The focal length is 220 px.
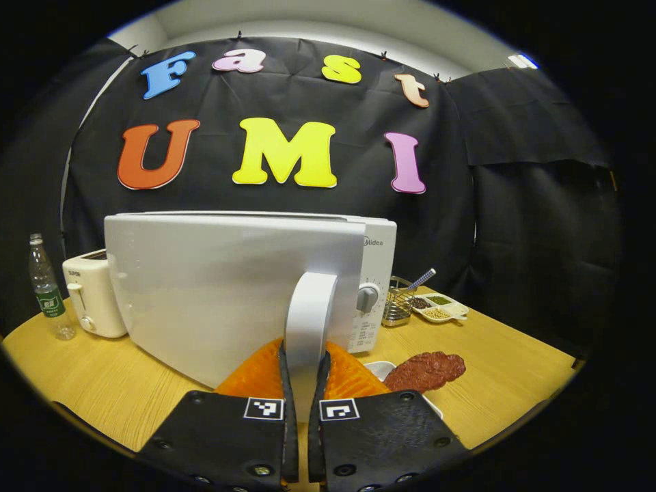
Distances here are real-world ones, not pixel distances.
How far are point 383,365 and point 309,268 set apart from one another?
8.52 inches

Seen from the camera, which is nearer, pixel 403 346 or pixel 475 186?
pixel 403 346

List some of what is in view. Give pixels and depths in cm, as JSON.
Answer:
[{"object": "door handle", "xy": [307, 310], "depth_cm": 10.5}, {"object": "microwave oven", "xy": [373, 253], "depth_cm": 26.9}, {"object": "food", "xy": [426, 370], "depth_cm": 18.7}]

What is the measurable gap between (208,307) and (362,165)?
714 millimetres

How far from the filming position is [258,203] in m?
0.638

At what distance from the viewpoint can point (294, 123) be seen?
639 millimetres

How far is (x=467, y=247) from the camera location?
2.806 feet

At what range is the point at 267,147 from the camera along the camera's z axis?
621 millimetres

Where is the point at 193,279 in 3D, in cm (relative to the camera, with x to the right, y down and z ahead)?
(-9.2, 2.7, 12.9)

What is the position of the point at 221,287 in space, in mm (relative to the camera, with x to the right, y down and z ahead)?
(-69, 31, 128)

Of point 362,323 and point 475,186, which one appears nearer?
point 362,323

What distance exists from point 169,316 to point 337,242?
0.507 ft

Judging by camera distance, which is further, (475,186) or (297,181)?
(475,186)

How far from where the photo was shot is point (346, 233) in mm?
125

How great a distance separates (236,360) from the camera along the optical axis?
140 mm

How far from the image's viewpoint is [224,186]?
23.35 inches

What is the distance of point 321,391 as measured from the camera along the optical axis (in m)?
0.075

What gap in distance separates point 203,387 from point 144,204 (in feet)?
2.082
